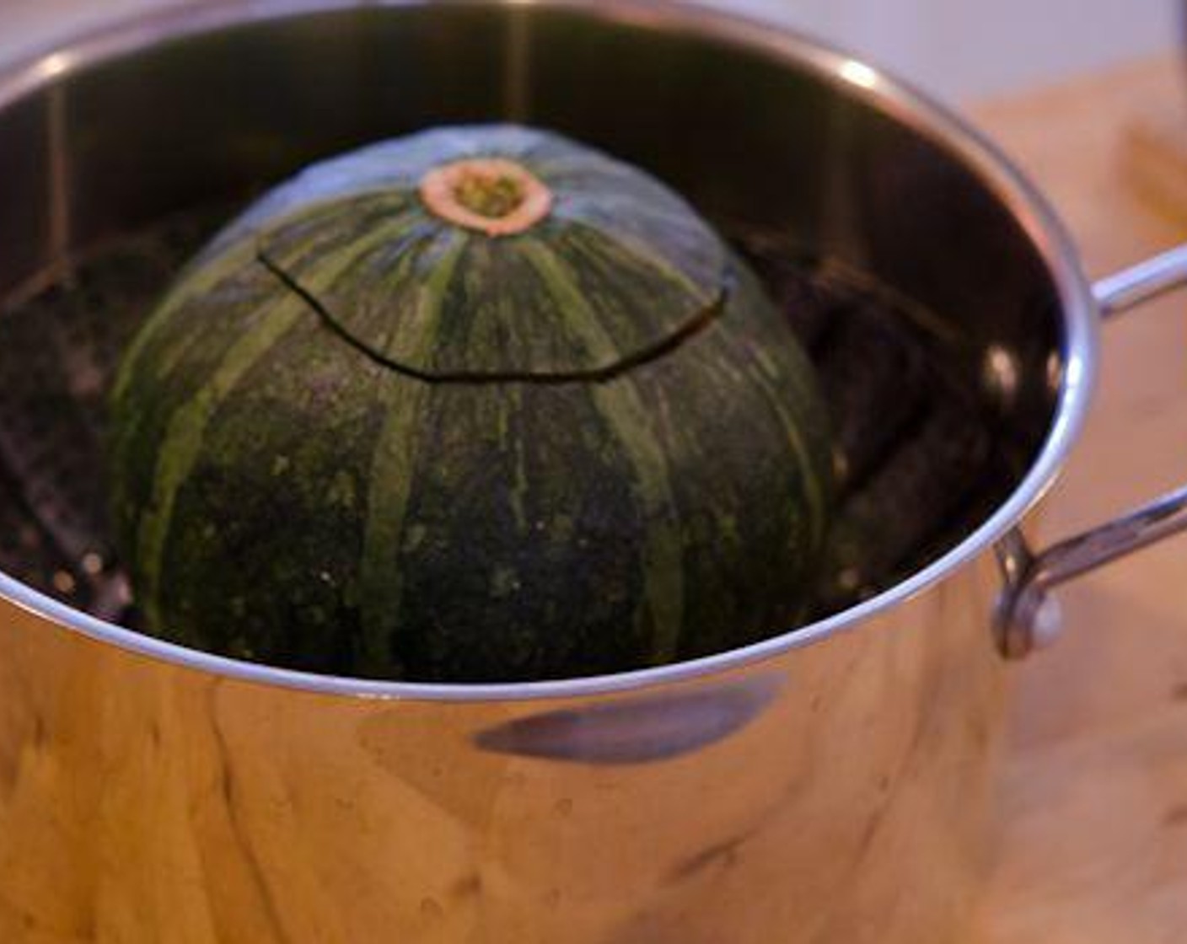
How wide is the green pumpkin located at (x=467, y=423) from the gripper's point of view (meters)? ~0.164 m
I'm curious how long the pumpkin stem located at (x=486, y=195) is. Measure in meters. ~0.031 m
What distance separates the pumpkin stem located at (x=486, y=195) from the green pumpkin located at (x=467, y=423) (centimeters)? ~6.7 cm
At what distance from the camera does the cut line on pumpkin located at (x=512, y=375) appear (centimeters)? ~85.0 cm
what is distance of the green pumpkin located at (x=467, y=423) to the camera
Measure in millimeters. ~845 mm
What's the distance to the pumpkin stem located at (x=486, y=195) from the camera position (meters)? ~0.883 m
